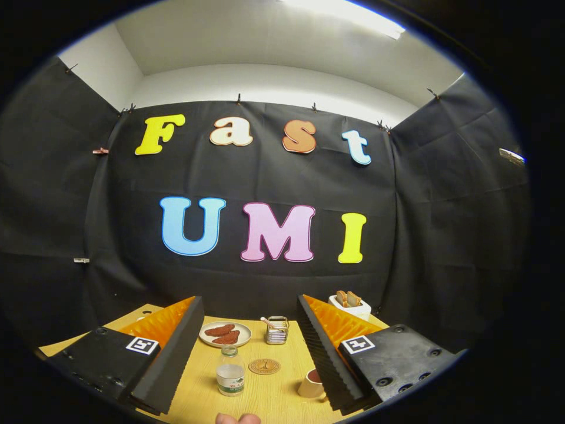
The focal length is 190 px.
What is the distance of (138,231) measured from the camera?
28.79 inches

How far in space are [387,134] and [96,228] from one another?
6.885 feet

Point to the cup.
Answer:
[312, 384]

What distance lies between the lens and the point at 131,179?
769 mm

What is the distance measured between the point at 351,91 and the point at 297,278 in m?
1.722

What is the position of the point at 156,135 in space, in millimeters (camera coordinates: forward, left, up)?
(857, 701, 523)

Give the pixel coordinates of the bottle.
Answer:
(231, 371)

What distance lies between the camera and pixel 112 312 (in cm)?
58.9

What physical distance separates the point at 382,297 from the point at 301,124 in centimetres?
130.7

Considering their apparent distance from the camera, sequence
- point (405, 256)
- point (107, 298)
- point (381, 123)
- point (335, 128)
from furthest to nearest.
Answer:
1. point (381, 123)
2. point (335, 128)
3. point (405, 256)
4. point (107, 298)

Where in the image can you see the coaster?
(264, 366)

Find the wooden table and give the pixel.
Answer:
[278,394]

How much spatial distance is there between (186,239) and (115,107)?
134.7 cm

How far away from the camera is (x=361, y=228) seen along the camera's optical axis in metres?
0.997

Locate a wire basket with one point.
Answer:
[276,331]

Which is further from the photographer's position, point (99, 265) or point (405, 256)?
point (405, 256)

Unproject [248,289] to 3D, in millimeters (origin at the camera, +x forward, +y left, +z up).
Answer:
(790, 146, -398)

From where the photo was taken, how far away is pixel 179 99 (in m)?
0.982

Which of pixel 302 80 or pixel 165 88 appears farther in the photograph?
pixel 302 80

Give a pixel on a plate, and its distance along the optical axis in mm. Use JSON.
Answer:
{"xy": [206, 333], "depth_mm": 537}

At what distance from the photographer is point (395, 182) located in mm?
1152

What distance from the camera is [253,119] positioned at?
3.315 feet

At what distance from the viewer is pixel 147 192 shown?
2.554 ft
